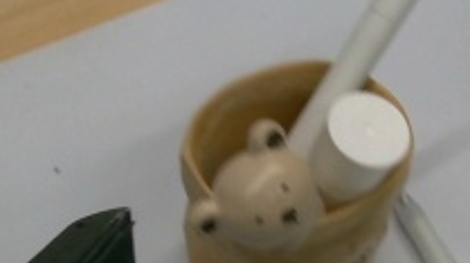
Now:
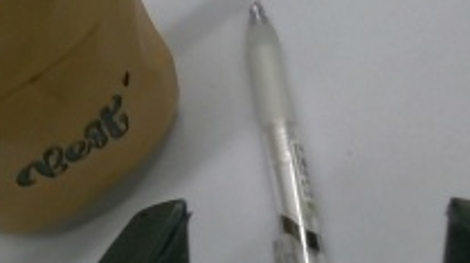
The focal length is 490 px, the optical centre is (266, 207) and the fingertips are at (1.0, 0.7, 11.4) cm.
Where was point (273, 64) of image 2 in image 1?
[430, 233]
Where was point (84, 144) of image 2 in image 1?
out of view
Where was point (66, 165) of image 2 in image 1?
out of view
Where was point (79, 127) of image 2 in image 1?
out of view
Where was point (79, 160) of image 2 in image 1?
out of view
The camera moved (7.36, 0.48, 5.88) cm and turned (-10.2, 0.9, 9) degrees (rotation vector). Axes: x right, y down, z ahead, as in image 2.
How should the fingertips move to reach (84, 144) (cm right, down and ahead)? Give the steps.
Match in image 1: out of view, so can't triangulate
Depth by eye ≈ 12.7 cm
Right of the camera = (x - centre x) * depth / focal length = (84 - 266) * 12.7 / 490 = -4.7 cm
Down from the camera = (y - centre y) * depth / focal length = (144 - 207) * 12.7 / 490 = -1.6 cm
Offset = (right, down, depth) - fingertips = (-4.7, -1.6, 12.7) - (1.0, 0.7, 11.4) = (-5.7, -2.3, 1.3) cm
If I closed now, would that point be between the fingertips? no
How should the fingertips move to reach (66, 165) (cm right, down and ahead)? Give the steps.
Match in image 1: out of view, so can't triangulate
Depth by eye ≈ 12.8 cm
Right of the camera = (x - centre x) * depth / focal length = (66 - 266) * 12.8 / 490 = -5.2 cm
Down from the camera = (y - centre y) * depth / focal length = (165 - 207) * 12.8 / 490 = -1.1 cm
Offset = (right, down, depth) - fingertips = (-5.2, -1.1, 12.8) - (1.0, 0.7, 11.4) = (-6.2, -1.8, 1.4) cm
If I closed now, would that point be between the fingertips? no
